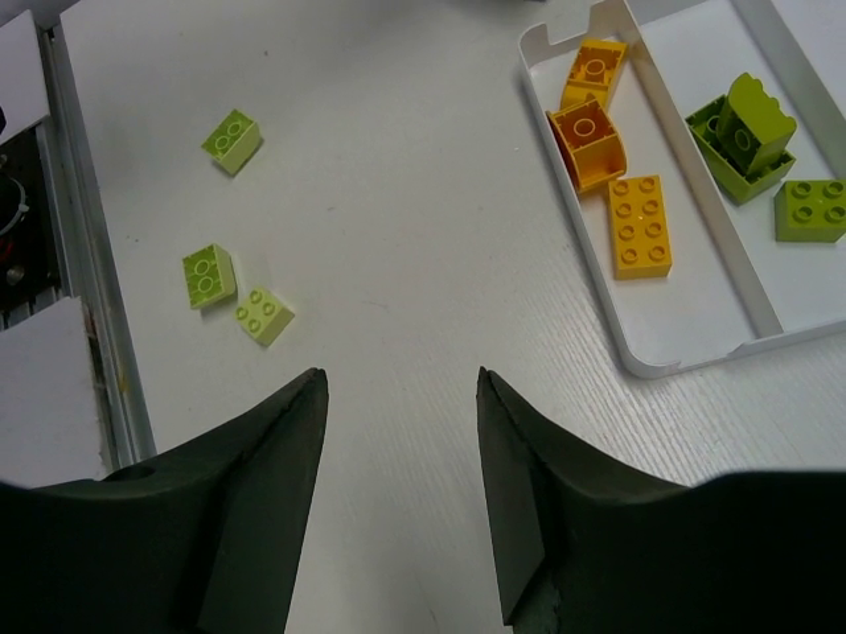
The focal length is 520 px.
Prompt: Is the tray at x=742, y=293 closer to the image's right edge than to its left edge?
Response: Yes

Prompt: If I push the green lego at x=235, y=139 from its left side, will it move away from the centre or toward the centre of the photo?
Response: Toward the centre

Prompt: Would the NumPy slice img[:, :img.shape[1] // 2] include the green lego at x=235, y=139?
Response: Yes

